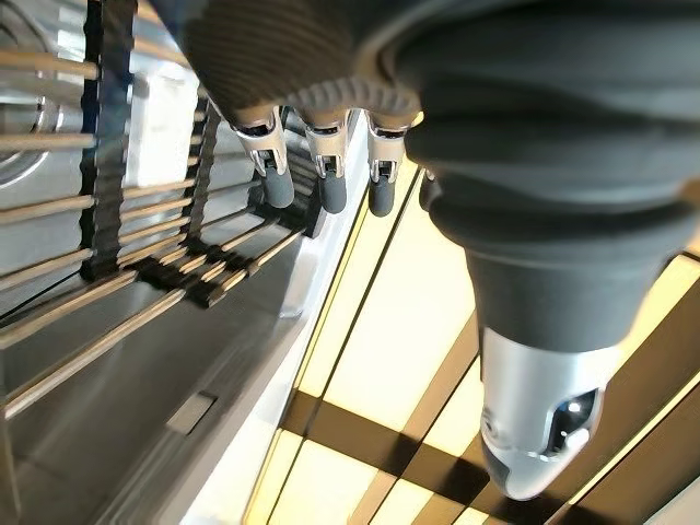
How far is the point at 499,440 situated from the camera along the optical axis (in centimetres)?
8.1

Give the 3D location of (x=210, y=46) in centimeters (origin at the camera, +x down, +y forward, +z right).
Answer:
(-5.1, 7.5, -3.2)

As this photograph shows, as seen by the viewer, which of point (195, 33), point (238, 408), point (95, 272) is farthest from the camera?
point (238, 408)

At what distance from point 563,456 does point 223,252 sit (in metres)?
0.283

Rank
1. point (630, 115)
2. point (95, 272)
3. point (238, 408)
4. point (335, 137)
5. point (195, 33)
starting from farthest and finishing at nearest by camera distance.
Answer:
1. point (238, 408)
2. point (95, 272)
3. point (335, 137)
4. point (195, 33)
5. point (630, 115)

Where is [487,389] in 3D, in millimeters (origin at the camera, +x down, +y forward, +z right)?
(25, 80, 30)

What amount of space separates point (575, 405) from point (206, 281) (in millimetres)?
227

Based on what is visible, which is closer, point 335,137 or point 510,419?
point 510,419

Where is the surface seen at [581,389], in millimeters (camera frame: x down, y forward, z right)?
(21, 68, 44)

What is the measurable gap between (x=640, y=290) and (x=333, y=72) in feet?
0.236

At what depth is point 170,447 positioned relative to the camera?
298mm

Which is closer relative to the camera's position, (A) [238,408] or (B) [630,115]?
(B) [630,115]

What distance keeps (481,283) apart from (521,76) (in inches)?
1.44

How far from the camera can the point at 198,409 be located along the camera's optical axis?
0.345 m

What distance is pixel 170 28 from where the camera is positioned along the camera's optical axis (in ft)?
0.244

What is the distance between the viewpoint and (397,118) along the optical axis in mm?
125

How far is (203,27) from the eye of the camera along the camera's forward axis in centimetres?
7.1

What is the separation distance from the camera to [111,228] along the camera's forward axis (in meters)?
0.202

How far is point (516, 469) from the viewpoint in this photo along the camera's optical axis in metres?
0.080

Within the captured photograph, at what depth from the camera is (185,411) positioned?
0.336 meters

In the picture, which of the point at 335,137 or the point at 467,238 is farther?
the point at 335,137
